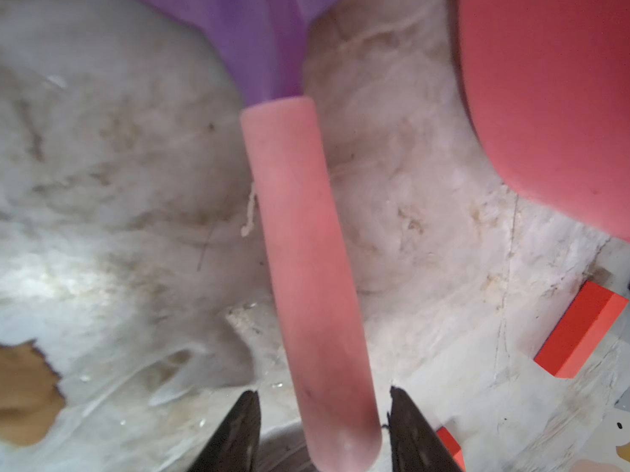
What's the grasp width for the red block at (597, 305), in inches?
Around 1.1 inches.
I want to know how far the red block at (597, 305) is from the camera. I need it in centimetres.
Around 17.3 centimetres.
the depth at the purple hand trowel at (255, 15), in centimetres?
Around 5.8 centimetres.
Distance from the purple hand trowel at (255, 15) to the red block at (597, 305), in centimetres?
Around 22.8 centimetres.
